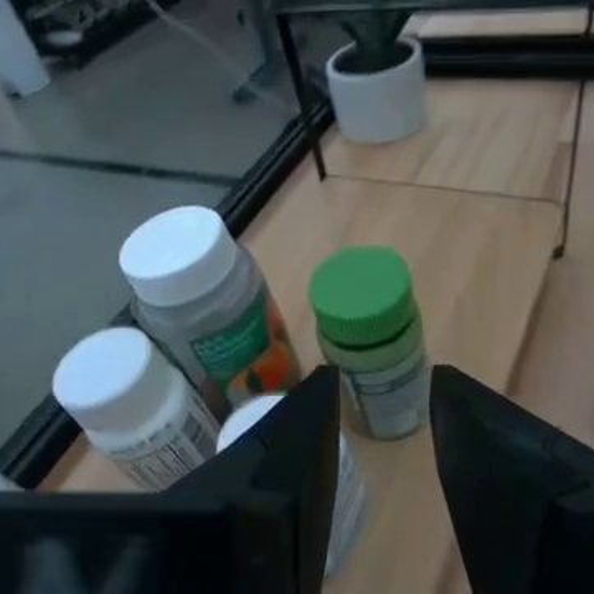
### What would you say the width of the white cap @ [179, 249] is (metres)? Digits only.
0.048

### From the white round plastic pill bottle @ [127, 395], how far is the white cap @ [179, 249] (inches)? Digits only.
3.5

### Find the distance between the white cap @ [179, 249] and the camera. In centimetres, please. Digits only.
24.1

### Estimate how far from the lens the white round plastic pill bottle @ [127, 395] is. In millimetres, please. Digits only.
169

